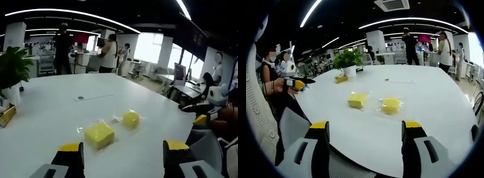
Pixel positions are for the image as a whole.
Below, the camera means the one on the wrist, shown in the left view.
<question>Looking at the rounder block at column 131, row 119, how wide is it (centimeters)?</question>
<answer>Somewhere near 7.6 centimeters.</answer>
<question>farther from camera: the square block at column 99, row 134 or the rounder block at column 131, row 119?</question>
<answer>I think the rounder block.</answer>
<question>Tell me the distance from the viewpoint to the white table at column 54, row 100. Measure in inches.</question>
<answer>20.3 inches, roughly.</answer>
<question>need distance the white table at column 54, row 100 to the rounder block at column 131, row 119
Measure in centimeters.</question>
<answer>Looks like 46.1 centimeters.</answer>
